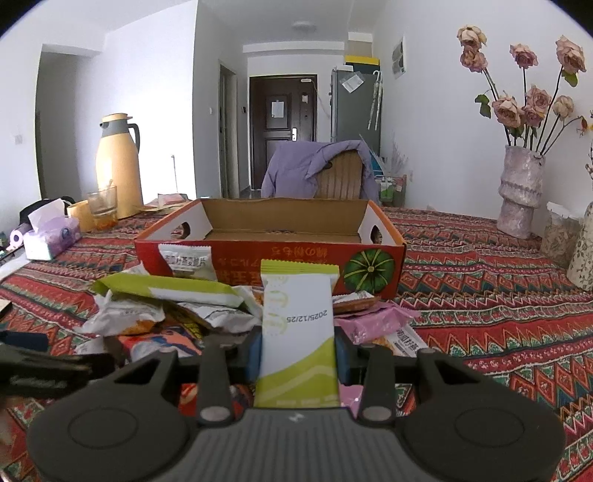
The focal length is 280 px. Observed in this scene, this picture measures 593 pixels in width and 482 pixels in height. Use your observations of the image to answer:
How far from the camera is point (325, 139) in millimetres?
4385

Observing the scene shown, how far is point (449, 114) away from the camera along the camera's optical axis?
3.665ft

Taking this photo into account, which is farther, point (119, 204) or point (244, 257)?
point (119, 204)

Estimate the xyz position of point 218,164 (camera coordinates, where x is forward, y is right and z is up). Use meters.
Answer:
(3.351, -1.034, 1.359)

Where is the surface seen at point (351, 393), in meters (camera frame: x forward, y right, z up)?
(0.170, 0.036, -0.084)

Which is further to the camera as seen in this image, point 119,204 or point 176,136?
point 176,136

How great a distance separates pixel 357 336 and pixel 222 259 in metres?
0.171

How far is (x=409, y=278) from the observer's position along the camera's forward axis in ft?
1.196

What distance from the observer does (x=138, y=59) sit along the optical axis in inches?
80.12

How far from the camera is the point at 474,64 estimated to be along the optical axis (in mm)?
415

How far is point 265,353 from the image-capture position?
125 millimetres

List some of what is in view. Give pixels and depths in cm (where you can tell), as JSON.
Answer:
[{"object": "open red cardboard box", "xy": [267, 237]}, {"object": "upright white-and-lime snack bar", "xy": [297, 334], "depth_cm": 13.3}]

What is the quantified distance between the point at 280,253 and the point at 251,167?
15.756ft

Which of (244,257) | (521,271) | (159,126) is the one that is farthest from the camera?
(159,126)

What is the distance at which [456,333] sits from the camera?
0.833 feet

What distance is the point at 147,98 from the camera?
2267mm

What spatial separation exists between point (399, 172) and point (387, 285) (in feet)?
7.012

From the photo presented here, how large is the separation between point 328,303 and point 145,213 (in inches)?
28.81
